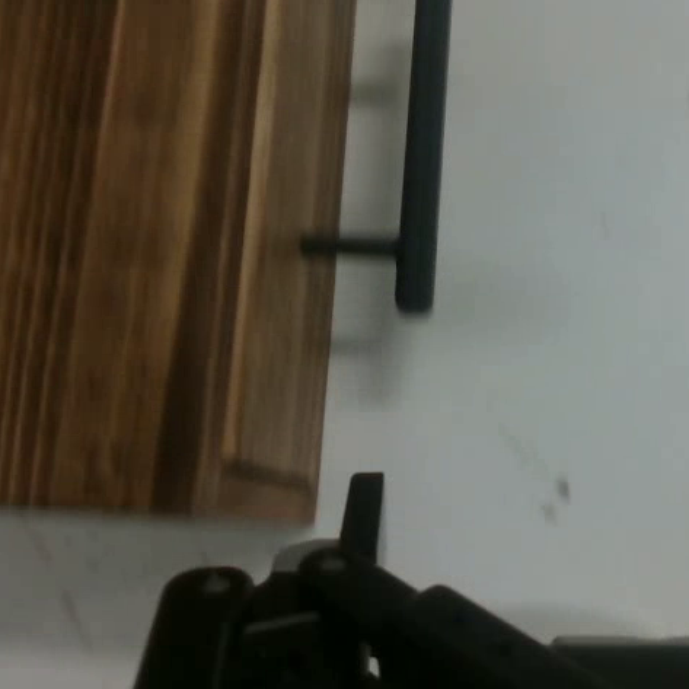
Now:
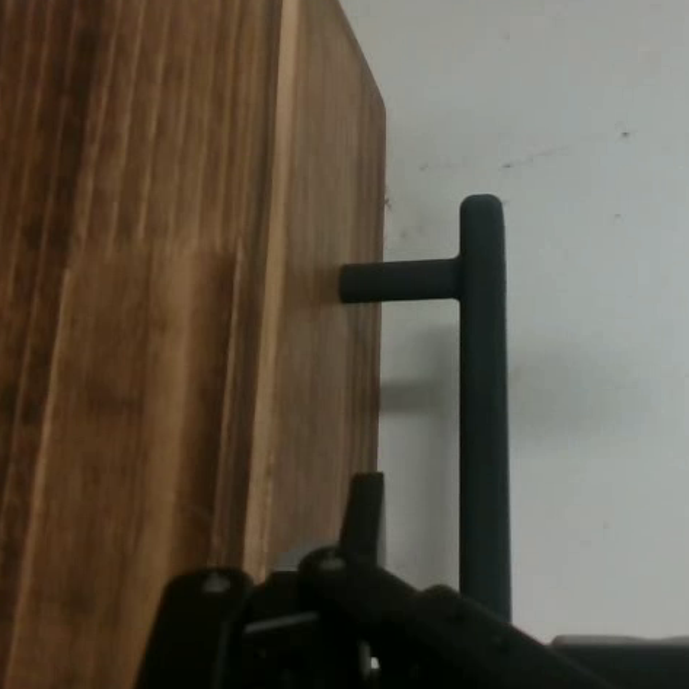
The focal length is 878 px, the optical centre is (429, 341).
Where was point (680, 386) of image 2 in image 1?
[581, 93]
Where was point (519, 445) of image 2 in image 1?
[455, 133]
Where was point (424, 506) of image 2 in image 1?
[380, 177]
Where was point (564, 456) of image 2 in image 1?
[489, 142]
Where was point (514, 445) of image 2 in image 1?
[452, 133]
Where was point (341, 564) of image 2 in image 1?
on the gripper
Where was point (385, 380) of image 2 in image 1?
[354, 84]
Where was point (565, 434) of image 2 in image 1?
[491, 126]
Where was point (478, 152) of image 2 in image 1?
out of view
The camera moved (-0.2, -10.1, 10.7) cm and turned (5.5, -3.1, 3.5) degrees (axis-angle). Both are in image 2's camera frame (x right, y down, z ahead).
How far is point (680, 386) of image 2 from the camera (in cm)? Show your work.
Same point in image 1: (581, 93)
Lens distortion: small
With the camera's turn undone = (581, 93) rotated by (-5.5, 3.1, -3.5) degrees = (614, 170)
Disparity in y = 170 − 386 = -216 px
Pixels from centre = 170 − 341 = -171 px
Depth = (focal length × move down − pixels from centre × move ahead) ÷ disparity = (878 × (-10.1) − (-171) × 10.7) ÷ (-216) = (-8867.8 − (-1829.7)) ÷ (-216) = -7038.1 ÷ (-216) = 32.6 cm
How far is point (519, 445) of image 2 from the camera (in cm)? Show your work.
Same point in image 1: (455, 133)
Lens distortion: small
With the camera's turn undone = (455, 133) rotated by (-5.5, 3.1, -3.5) degrees = (492, 217)
Disparity in y = 217 − 445 = -228 px
Pixels from centre = 217 − 341 = -124 px
Depth = (focal length × move down − pixels from centre × move ahead) ÷ disparity = (878 × (-10.1) − (-124) × 10.7) ÷ (-228) = (-8867.8 − (-1326.8)) ÷ (-228) = -7541 ÷ (-228) = 33.1 cm
